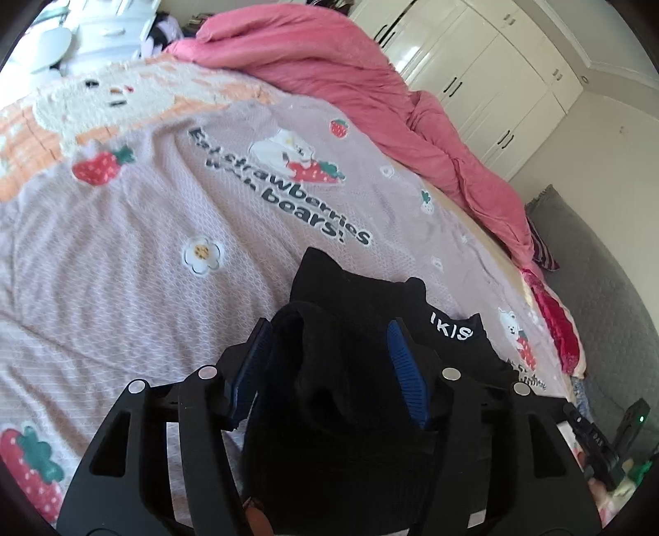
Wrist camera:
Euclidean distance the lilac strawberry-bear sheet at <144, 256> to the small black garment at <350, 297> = 0.163 metres.
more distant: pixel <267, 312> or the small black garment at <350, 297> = The small black garment at <350, 297>.
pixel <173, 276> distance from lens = 0.147 metres.
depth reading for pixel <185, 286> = 0.149 metres.
